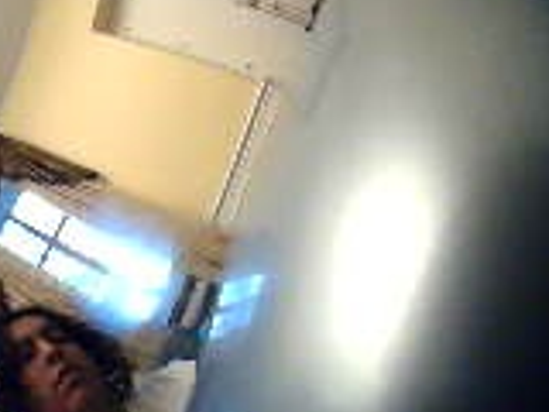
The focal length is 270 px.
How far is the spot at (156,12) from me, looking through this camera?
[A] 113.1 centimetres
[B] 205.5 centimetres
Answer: B
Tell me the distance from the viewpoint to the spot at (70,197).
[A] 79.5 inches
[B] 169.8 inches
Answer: A
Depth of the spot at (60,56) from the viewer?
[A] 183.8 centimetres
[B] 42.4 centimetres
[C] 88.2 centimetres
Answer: A
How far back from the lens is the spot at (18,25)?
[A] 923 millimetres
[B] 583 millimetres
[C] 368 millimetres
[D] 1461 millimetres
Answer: D
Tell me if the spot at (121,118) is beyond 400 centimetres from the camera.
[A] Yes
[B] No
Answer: B
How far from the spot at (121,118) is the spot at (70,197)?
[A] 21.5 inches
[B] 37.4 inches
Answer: B
